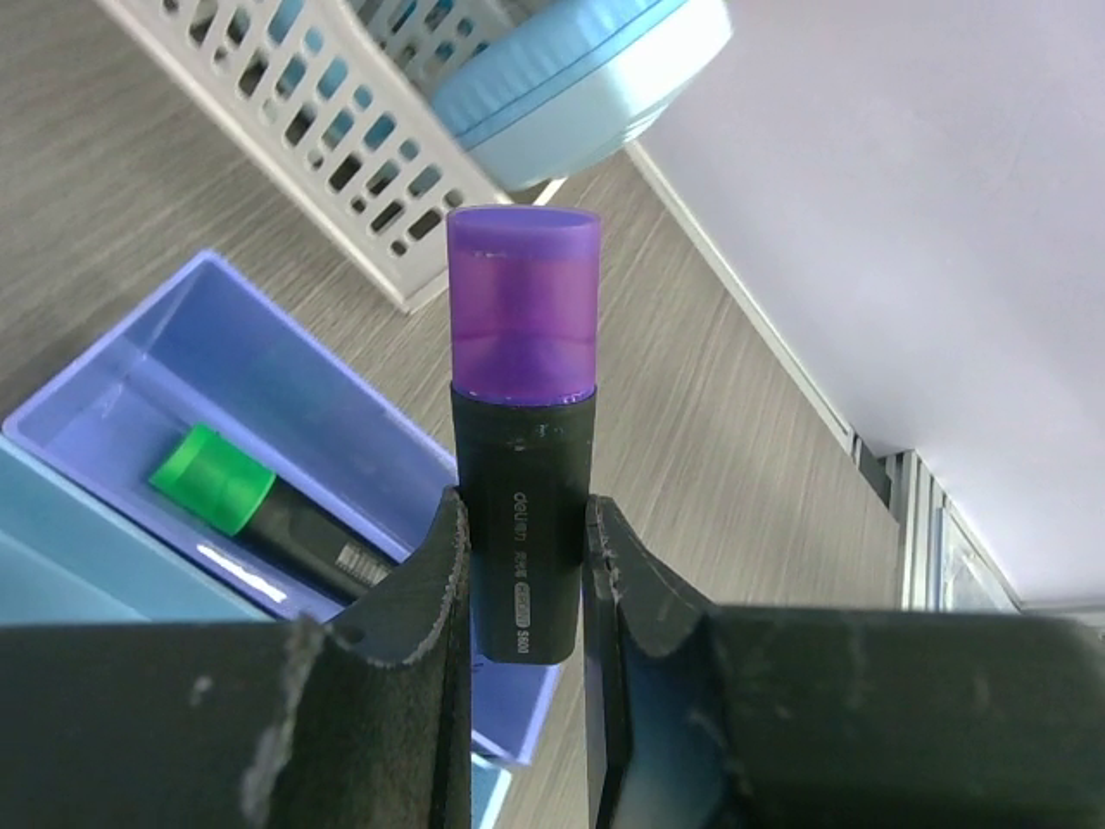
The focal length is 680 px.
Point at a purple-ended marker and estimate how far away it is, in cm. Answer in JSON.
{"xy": [524, 263], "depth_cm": 10.9}
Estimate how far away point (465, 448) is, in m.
0.131
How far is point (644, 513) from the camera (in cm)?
39.9
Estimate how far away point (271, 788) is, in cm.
3.7
